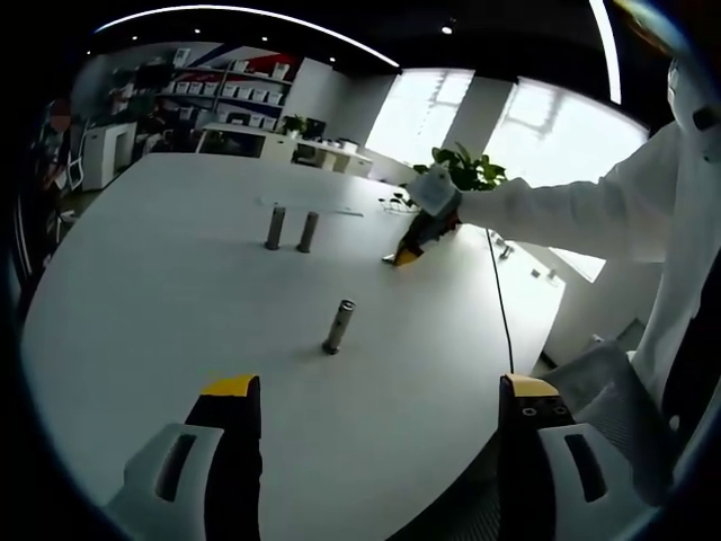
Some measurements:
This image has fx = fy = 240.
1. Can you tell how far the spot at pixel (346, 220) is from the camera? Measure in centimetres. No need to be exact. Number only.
58
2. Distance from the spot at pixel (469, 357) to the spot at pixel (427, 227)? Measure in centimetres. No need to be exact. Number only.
23
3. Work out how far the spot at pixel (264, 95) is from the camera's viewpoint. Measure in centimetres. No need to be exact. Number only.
335
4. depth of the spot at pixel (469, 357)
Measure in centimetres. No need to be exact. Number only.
31
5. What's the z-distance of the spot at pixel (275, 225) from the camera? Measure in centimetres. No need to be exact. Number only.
33
